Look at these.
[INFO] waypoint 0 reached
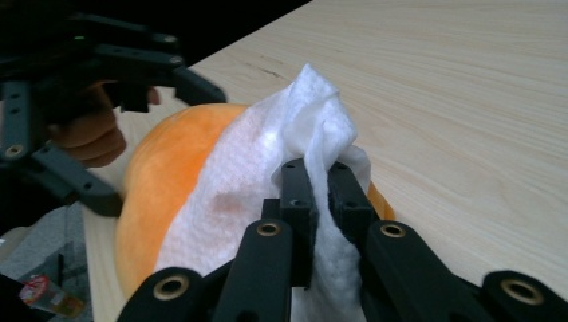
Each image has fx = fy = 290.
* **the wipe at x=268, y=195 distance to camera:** 97 mm
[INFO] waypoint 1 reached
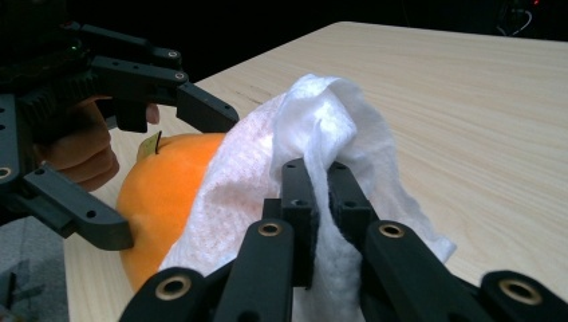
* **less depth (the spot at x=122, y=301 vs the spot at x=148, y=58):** The spot at x=148, y=58
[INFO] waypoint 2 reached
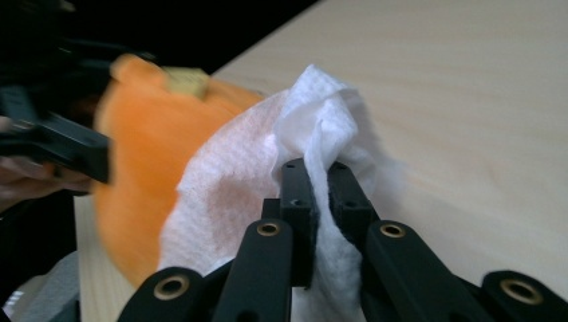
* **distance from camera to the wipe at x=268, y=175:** 113 mm
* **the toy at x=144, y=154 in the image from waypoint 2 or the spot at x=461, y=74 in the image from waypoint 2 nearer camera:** The toy at x=144, y=154 in the image from waypoint 2
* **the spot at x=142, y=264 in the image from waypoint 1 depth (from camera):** 111 mm
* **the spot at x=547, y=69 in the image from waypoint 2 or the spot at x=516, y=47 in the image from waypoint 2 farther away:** The spot at x=516, y=47 in the image from waypoint 2
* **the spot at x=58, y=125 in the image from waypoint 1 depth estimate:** 161 mm
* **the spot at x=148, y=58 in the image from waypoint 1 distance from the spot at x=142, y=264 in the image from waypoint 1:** 125 mm
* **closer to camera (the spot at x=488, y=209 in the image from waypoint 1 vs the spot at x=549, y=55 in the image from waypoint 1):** The spot at x=488, y=209 in the image from waypoint 1
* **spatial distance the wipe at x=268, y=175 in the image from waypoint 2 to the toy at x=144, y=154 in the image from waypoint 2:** 50 mm
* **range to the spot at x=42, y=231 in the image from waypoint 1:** 1334 mm
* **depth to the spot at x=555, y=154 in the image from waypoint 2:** 156 mm
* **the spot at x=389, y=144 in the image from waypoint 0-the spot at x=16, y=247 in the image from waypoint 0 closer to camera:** The spot at x=389, y=144 in the image from waypoint 0
